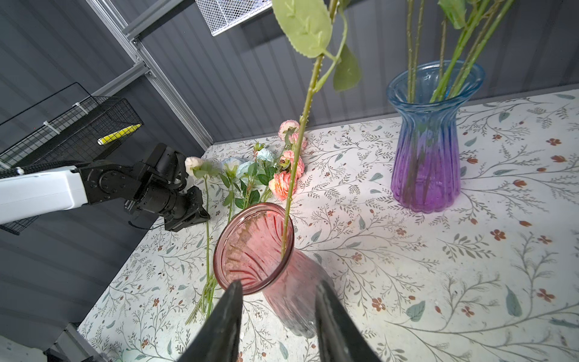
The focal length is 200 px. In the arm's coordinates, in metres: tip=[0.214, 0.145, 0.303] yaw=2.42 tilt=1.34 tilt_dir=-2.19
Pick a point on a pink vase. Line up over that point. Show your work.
Pink vase: at (248, 259)
Spot straight below the gripper: below the image
Offset right in the image ≈ -0.089 m
Offset up in the image ≈ 0.089 m
Image right, in the arm's axes = (cos(yaw), sin(yaw)) = (cos(2.42), sin(2.42)) = (-0.751, 0.661)
Image up, in the arm's axes = (-sin(yaw), cos(yaw)) = (-0.661, -0.751)
Move = offset right × image right + offset up × image up = -0.089 × (-0.751, 0.661) + 0.089 × (-0.661, -0.751) = (0.008, -0.126) m
Goal = tip + move = (0.214, 0.145) + (0.008, -0.126) = (0.222, 0.019) m
Length of the move = √(0.008² + (-0.126)²) = 0.126 m
Lined up to begin with (within 0.02 m)? 0.126 ≥ 0.02, so no
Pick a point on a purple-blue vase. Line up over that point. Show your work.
Purple-blue vase: at (425, 186)
Spot straight below the gripper: below the image
Offset right in the image ≈ 0.171 m
Offset up in the image ≈ 0.197 m
Image right, in the arm's axes = (cos(yaw), sin(yaw)) = (cos(2.42), sin(2.42)) = (-0.751, 0.661)
Image up, in the arm's axes = (-sin(yaw), cos(yaw)) = (-0.661, -0.751)
Move = offset right × image right + offset up × image up = 0.171 × (-0.751, 0.661) + 0.197 × (-0.661, -0.751) = (-0.259, -0.035) m
Goal = tip + move = (0.214, 0.145) + (-0.259, -0.035) = (-0.045, 0.110) m
Length of the move = √((-0.259)² + (-0.035)²) = 0.261 m
Lined up to begin with (within 0.02 m)? 0.261 ≥ 0.02, so no
